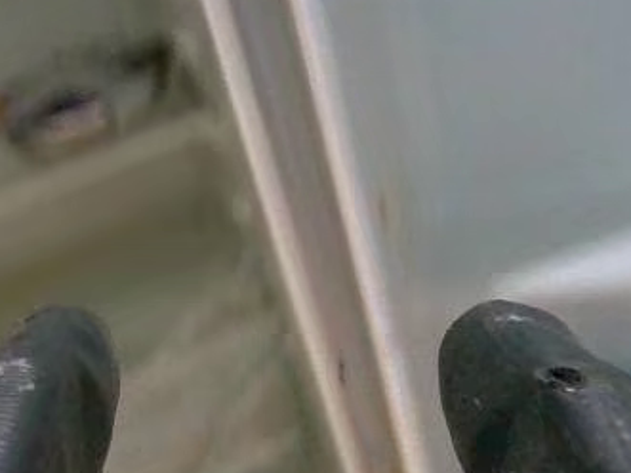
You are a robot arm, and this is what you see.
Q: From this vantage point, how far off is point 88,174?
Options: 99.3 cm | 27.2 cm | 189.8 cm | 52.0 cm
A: 52.0 cm
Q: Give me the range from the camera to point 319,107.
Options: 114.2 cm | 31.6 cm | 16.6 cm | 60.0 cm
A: 31.6 cm
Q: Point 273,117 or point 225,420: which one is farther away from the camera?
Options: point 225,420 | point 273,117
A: point 225,420
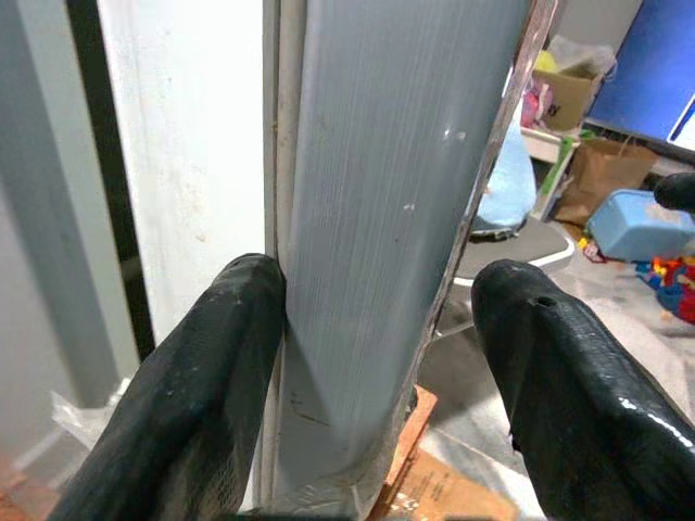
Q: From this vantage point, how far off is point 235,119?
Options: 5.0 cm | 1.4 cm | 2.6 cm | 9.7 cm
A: 9.7 cm
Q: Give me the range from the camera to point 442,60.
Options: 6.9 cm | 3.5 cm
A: 6.9 cm
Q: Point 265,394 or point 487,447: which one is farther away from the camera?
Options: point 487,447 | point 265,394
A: point 487,447
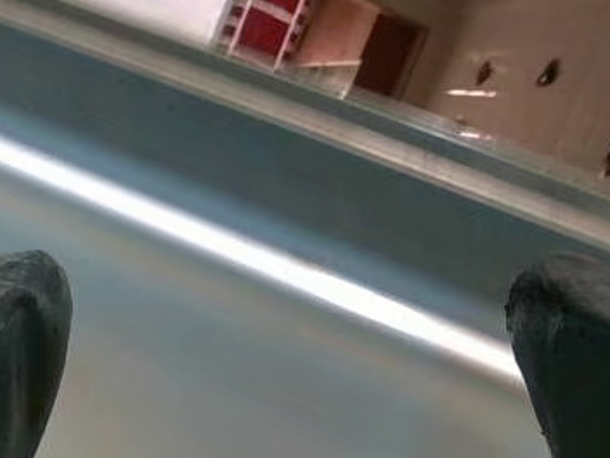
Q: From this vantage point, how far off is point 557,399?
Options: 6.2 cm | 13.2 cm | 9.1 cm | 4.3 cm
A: 9.1 cm
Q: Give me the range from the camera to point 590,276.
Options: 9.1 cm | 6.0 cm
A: 9.1 cm
